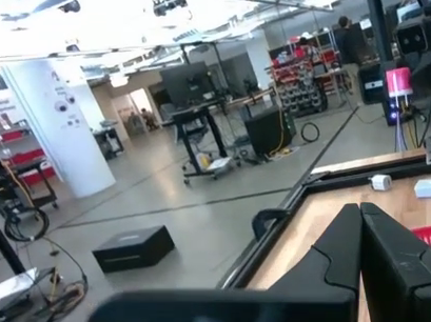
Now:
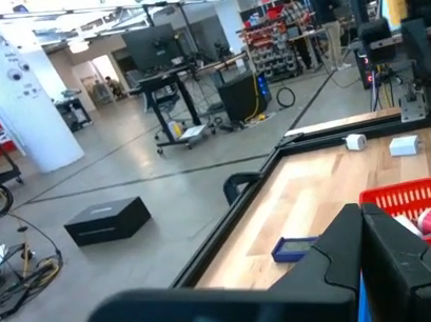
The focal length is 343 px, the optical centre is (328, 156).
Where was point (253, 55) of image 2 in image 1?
[280, 91]
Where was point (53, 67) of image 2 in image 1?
[94, 100]
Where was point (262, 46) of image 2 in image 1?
[289, 83]
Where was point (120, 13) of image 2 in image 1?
[159, 51]
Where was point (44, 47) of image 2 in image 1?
[89, 82]
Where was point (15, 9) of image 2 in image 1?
[68, 48]
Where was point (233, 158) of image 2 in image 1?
[256, 190]
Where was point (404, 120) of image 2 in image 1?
[429, 162]
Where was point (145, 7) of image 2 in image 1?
[182, 46]
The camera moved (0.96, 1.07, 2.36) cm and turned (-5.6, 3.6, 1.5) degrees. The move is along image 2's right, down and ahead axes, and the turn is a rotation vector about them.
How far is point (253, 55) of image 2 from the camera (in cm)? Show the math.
Match in image 1: (280, 91)
Lens distortion: small
Corrected for the turn = (280, 91) rotated by (5.6, -3.6, -1.5) degrees = (254, 56)
Disparity in x = 254 - 253 = 1 px, too small to triangulate
Estimated depth ~ 500.5 cm
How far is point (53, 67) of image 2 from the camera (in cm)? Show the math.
Match in image 1: (94, 100)
Lens distortion: too large to triangulate
Estimated depth ~ 483.7 cm
